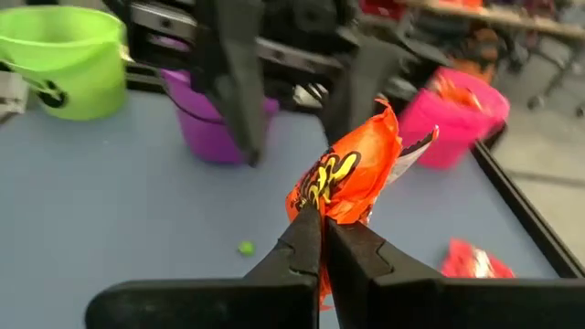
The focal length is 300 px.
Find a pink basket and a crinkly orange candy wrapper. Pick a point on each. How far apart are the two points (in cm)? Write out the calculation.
Pink basket: pixel (466, 124), depth ≈ 40.8 cm
Crinkly orange candy wrapper: pixel (342, 183), depth ≈ 9.5 cm
Offset across the image ≈ 23.3 cm
Depth offset = 40.8 − 9.5 = 31.3 cm
Straight-line distance = √(offset across the image² + depth offset²) = √(23.3² + 31.3²) = 39.0 cm
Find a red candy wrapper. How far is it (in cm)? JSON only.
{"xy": [470, 263], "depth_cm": 32.9}
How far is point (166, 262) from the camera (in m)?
0.286
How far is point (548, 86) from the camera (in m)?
2.923
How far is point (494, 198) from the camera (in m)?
0.446
